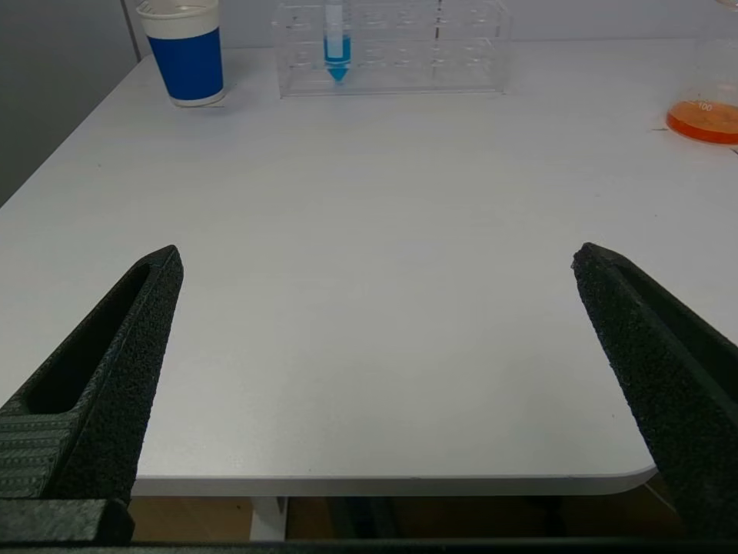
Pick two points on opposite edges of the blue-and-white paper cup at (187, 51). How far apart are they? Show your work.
True size ≈ 6.8 cm
Endpoints: (153, 54), (221, 50)
Size in the image = √((221 − 153)² + (54 − 50)²) = 68 px
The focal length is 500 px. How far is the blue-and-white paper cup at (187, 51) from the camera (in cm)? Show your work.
Distance = focal length × true size ÷ size in the image = 500 × 6.8 ÷ 68 = 50.0 cm
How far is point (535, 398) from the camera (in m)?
0.247
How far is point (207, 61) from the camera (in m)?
0.511
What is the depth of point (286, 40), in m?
0.607
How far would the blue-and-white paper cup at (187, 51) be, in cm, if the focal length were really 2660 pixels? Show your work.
Distance = focal length × true size ÷ size in the image = 2660 × 6.8 ÷ 68 = 266.0 cm
